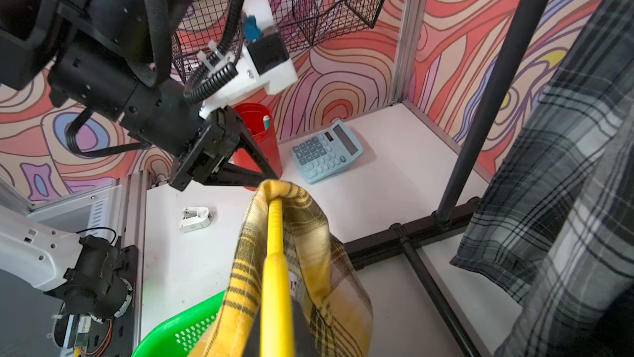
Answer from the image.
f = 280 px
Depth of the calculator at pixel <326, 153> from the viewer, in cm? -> around 66.5 cm
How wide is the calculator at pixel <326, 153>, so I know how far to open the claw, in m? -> around 0.149 m
